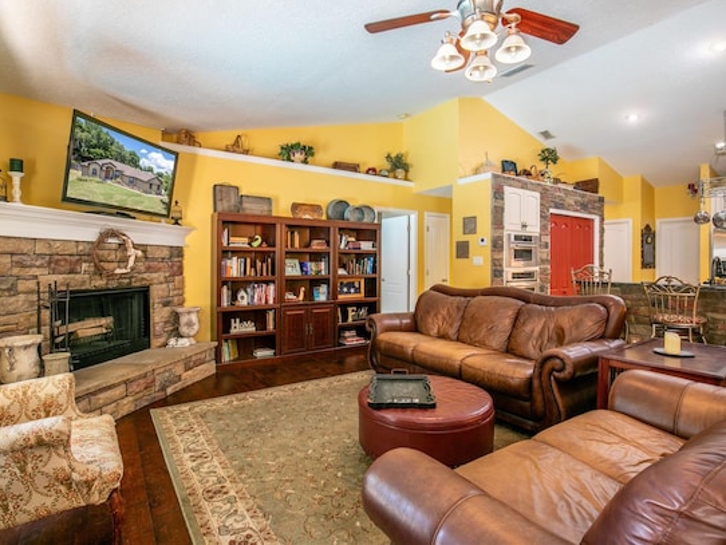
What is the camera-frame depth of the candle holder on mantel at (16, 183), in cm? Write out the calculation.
Edge pixels: (16, 158), (16, 203)
Real size across the line of sight ≈ 34.2 cm
Apparent size = 203 − 158 = 45 px
Focal length ≈ 390 px
Distance from the camera = focal length × real size ÷ apparent size = 390 × 34.2 ÷ 45 = 296.4 cm
